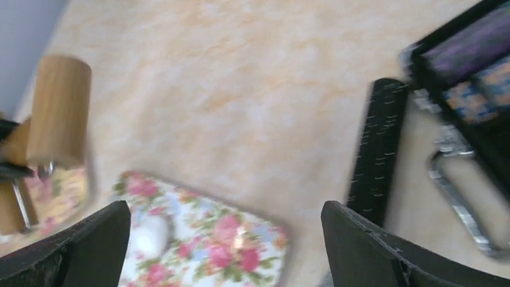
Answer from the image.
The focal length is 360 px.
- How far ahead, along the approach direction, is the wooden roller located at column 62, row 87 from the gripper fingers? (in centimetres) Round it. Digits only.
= 8
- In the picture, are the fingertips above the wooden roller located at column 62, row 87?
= no
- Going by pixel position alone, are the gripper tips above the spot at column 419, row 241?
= yes
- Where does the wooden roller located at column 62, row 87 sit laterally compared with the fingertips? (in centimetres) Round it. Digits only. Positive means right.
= -9
